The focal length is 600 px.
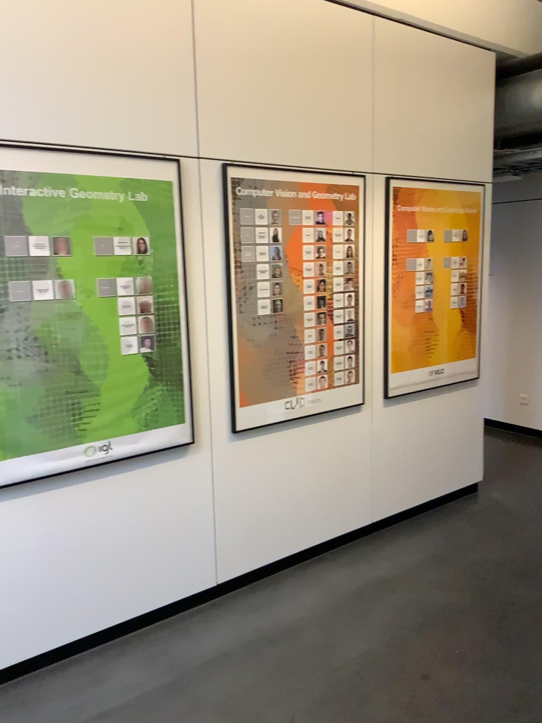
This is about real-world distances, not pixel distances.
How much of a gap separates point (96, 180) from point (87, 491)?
130 cm

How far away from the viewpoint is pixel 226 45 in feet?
9.04

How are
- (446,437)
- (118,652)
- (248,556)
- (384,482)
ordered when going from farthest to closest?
(446,437)
(384,482)
(248,556)
(118,652)

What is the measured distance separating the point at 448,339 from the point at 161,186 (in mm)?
2226

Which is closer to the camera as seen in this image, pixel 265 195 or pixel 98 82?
pixel 98 82

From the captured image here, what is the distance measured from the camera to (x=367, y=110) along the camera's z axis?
3.31 metres

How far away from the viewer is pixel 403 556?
11.2 feet

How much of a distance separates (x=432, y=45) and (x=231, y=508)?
2.90 metres

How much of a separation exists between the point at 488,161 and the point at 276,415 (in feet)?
7.58

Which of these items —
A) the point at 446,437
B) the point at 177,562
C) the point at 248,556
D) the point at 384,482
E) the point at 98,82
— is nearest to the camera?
the point at 98,82

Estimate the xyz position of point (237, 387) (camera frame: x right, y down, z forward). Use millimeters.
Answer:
(-161, 165, 2973)

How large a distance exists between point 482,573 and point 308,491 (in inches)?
40.1

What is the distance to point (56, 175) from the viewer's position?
2336 millimetres

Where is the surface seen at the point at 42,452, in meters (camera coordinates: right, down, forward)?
(-0.92, 0.40, 2.42)

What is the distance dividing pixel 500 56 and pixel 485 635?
3.65m

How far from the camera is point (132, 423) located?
2.65m

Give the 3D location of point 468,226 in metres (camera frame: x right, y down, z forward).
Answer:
(1.29, -0.83, 3.90)

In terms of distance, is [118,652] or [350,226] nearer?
[118,652]

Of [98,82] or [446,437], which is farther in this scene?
[446,437]

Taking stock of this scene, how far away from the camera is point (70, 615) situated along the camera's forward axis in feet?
8.52

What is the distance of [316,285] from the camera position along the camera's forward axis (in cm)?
320

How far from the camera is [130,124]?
98.6 inches

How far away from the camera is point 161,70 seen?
8.41 ft
